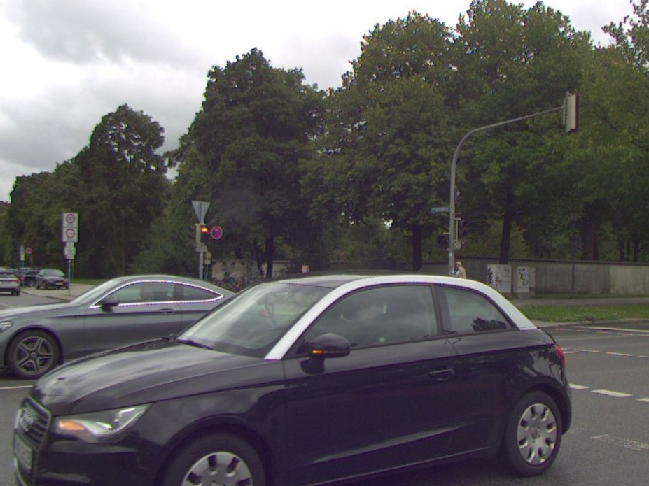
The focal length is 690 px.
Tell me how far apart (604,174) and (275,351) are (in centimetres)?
2578

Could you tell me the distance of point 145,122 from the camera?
6936 cm

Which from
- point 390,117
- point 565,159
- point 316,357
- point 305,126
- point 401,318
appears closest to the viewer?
point 316,357

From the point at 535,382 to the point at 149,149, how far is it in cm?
7057

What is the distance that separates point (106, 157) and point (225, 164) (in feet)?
130

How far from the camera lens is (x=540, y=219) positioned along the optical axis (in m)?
56.1

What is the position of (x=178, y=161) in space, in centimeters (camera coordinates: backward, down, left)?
(-5876, -666, 1240)

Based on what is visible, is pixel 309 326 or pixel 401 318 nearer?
pixel 309 326

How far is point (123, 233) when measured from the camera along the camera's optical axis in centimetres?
7433

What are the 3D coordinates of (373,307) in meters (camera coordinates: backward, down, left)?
(-4.65, 0.42, -0.33)

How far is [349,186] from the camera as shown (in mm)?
32893

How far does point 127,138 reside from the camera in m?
72.5

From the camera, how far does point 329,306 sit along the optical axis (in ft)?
13.6

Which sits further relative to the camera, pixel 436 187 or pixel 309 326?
pixel 436 187

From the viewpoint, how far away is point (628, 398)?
7687 millimetres

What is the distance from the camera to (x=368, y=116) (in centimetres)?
3176

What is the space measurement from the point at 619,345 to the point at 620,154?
12905mm

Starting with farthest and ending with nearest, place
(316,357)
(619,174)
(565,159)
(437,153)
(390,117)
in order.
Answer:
(437,153) → (390,117) → (565,159) → (619,174) → (316,357)

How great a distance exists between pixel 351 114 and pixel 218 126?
874 cm

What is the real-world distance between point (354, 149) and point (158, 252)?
26488 millimetres

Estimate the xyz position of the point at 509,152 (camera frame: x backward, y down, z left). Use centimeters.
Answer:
(-3001, -376, -801)

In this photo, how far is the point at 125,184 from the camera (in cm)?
6978

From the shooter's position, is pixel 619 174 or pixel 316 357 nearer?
pixel 316 357
